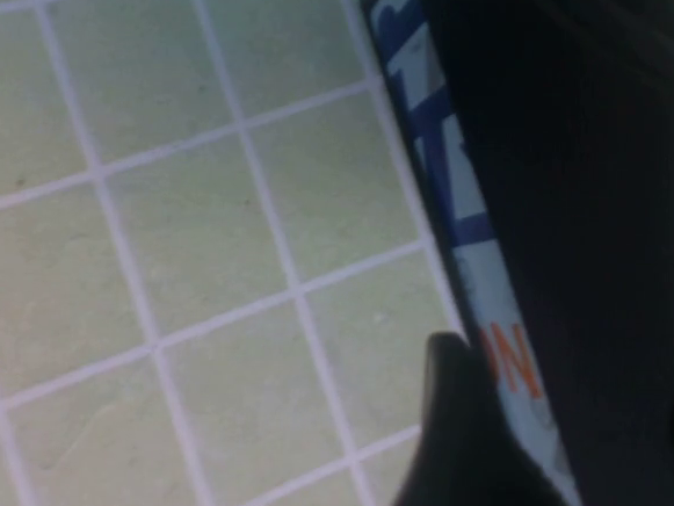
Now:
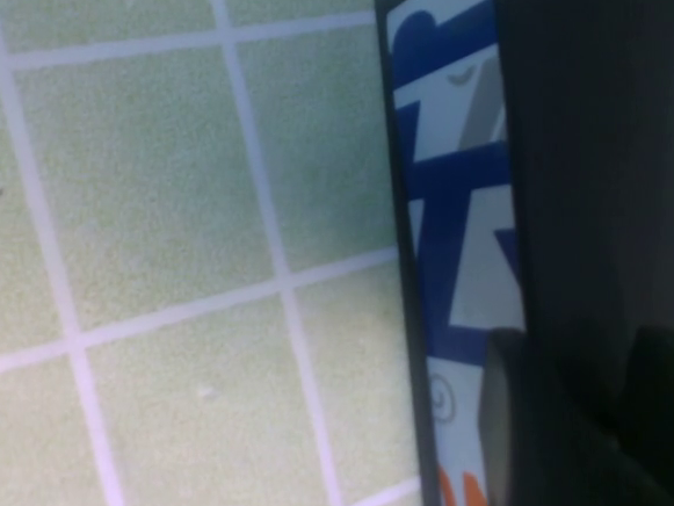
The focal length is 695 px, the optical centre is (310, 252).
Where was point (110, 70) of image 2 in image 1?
[299, 120]
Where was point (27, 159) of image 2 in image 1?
[258, 182]
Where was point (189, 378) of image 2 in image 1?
[370, 308]
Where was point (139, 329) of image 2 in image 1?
[335, 279]
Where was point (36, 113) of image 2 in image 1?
[260, 153]
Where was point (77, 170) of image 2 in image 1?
[287, 184]
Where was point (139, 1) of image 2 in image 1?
[311, 74]
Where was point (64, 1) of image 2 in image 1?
[268, 83]
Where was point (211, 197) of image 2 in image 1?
[369, 191]
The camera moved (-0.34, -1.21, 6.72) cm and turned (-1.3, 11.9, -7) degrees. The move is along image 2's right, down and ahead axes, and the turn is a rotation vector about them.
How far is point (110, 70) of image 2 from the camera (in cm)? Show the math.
In image 1: (299, 120)
Lens distortion: small
Corrected for the turn = (299, 120) rotated by (1.3, -11.9, 7) degrees = (170, 91)
Disparity in x = 170 - 110 = 60 px
Pixels from centre = 170 - 310 = -140 px
Depth = (focal length * move right - pixels from centre * move ahead) / disparity = (695 * (-0.34) - (-140) * 6.72) / 60 = (-236.3 - (-940.8)) / 60 = 704.5 / 60 = 11.7 cm
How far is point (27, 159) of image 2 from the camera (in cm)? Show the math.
In image 1: (258, 182)
Lens distortion: small
Corrected for the turn = (258, 182) rotated by (1.3, -11.9, 7) degrees = (119, 148)
Disparity in x = 119 - 27 = 92 px
Pixels from centre = 119 - 310 = -191 px
Depth = (focal length * move right - pixels from centre * move ahead) / disparity = (695 * (-0.34) - (-191) * 6.72) / 92 = (-236.3 - (-1283.52)) / 92 = 1047.22 / 92 = 11.4 cm
